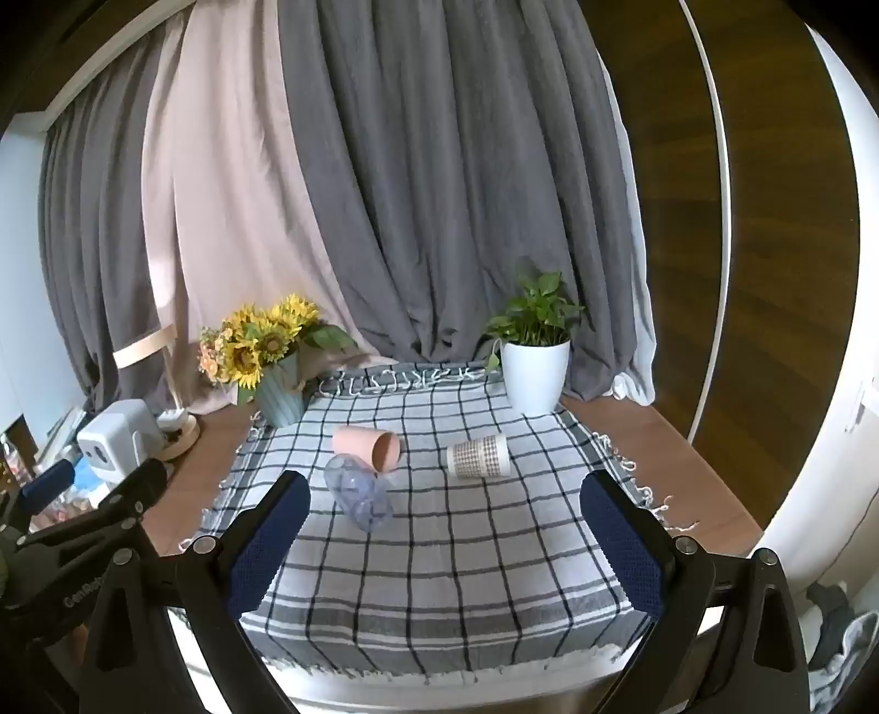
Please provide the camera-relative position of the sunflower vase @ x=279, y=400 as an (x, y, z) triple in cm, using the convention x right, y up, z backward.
(-35.4, -4.9, -66.8)
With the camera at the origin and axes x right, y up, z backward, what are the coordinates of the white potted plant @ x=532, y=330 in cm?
(16.7, 8.8, -62.3)
